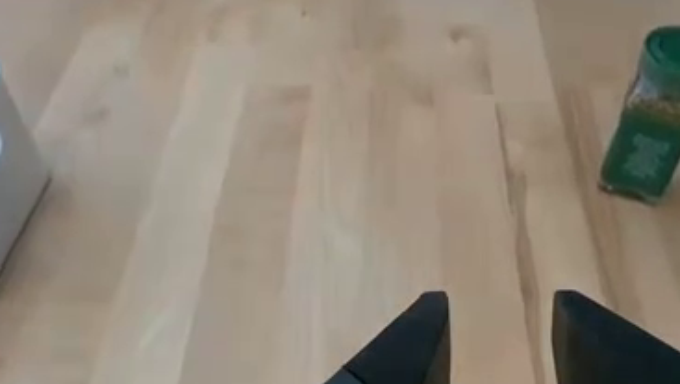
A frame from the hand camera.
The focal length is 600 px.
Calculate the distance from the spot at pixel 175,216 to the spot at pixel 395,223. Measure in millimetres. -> about 139 mm
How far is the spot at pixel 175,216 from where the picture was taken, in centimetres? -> about 39.9 cm
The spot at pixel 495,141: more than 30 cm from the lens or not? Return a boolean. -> true
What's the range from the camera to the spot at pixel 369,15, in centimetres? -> about 52.5 cm
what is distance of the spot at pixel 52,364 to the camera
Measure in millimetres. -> about 340 mm
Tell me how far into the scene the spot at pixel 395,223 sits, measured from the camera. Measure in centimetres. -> about 37.9 cm
